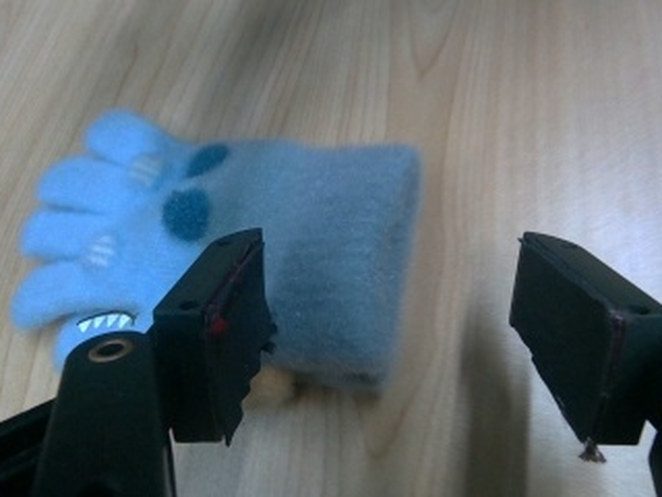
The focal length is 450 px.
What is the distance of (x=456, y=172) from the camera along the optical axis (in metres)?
0.142

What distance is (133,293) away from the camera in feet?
0.407

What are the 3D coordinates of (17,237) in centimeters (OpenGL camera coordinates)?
(-11.7, 0.4, -17.2)

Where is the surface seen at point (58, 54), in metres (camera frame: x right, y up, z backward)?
(-0.128, 0.091, -0.215)

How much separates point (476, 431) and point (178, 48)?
189 mm

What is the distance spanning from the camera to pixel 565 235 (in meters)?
0.126

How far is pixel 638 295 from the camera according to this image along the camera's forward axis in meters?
0.068

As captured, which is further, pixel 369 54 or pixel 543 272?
pixel 369 54

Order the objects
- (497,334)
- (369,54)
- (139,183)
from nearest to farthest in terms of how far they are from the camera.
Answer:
(497,334)
(139,183)
(369,54)

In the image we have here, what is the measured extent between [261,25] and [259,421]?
158 millimetres

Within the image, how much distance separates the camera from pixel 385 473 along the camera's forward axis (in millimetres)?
111

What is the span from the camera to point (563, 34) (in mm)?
155

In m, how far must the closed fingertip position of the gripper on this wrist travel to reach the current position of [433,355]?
0.026

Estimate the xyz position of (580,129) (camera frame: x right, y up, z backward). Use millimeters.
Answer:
(79, 38, -138)

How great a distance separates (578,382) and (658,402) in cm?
1.2

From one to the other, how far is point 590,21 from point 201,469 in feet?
0.630

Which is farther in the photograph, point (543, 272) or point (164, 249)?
point (164, 249)

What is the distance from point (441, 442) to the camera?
0.365 feet

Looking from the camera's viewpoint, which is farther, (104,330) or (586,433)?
(104,330)

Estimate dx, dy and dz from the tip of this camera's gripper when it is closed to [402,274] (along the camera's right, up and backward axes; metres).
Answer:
(0.007, 0.000, -0.018)

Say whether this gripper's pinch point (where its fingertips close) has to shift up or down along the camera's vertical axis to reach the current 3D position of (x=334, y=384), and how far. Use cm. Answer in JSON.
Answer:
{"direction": "down", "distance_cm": 3.0}

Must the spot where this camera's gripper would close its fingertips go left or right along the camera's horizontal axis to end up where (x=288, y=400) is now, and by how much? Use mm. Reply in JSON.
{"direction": "left", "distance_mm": 26}

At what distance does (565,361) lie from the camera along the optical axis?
7.8cm

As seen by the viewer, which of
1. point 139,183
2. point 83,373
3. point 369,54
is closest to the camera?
point 83,373

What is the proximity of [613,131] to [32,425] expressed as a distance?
0.528 feet

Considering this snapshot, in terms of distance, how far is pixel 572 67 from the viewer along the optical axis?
14.9cm
